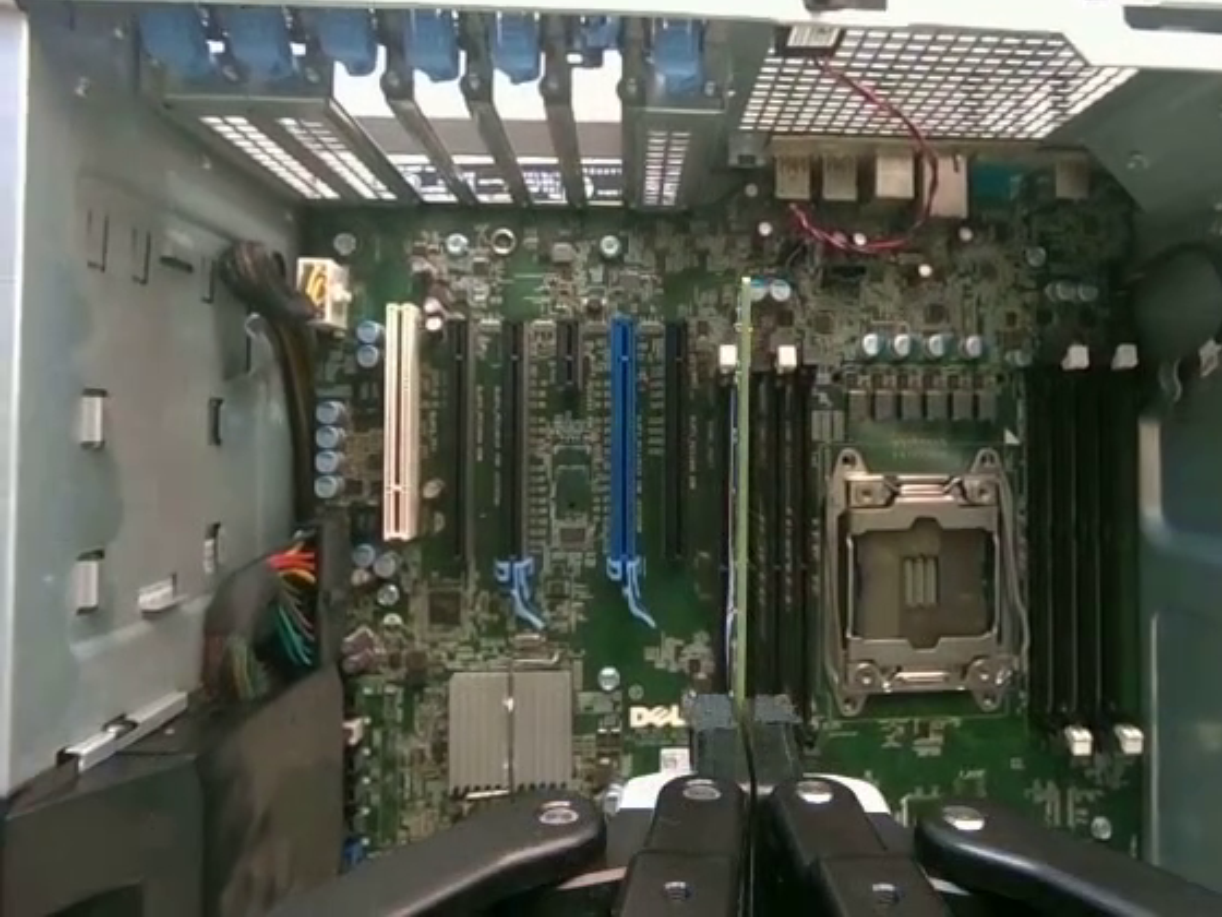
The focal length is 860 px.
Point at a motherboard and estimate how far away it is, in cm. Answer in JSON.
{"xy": [651, 463], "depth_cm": 33.0}
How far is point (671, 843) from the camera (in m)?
0.087
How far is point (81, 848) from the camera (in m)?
0.182
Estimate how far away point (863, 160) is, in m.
0.322
